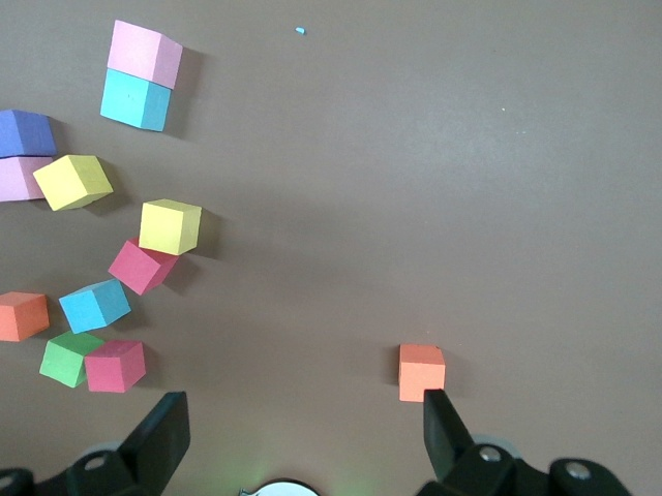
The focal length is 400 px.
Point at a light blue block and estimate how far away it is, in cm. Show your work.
Location: (137, 102)
Endpoints: (127, 123), (141, 79)
Span in pixels = √((141 - 127)² + (123 - 79)²) = 46 px
True span ≈ 6.0 cm
Depth = focal length × true span / span in pixels = 400 × 6.0 / 46 = 52.2 cm
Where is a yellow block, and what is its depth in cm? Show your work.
Location: (169, 222)
Endpoints: (141, 223), (197, 231)
Span in pixels = √((197 - 141)² + (231 - 223)²) = 57 px
True span ≈ 7.6 cm
Depth = focal length × true span / span in pixels = 400 × 7.6 / 57 = 53.3 cm
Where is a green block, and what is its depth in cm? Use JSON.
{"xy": [63, 364], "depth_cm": 61.1}
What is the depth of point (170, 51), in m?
0.53
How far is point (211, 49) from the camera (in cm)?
55.0
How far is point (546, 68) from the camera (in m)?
0.51
